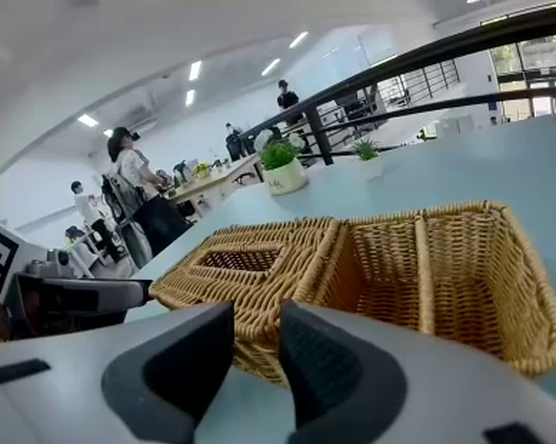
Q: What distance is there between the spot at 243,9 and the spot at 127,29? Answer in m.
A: 1.50m
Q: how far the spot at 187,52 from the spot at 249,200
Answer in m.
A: 2.45m
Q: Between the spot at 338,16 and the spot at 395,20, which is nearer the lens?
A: the spot at 338,16
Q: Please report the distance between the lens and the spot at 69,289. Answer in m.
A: 0.14m
